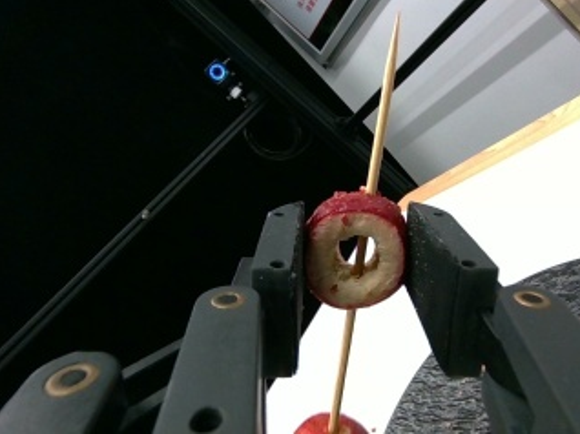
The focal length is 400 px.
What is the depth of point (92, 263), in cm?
107.5
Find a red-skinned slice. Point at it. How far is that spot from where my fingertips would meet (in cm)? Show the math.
Where the fingertips would meet: at (354, 237), depth ≈ 11.2 cm
Red-skinned slice: at (354, 214), depth ≈ 9.8 cm
Forward = object depth - fingertip depth = 9.8 - 11.2 = -1.4 cm
Right of the fingertips ≈ -0.1 cm
Down from the fingertips ≈ -0.7 cm
Distance = √(forward² + right² + down²) = √((-1.4)² + (-0.1)² + (-0.7)²) = 1.6 cm
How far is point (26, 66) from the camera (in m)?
1.172
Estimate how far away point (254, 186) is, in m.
1.472
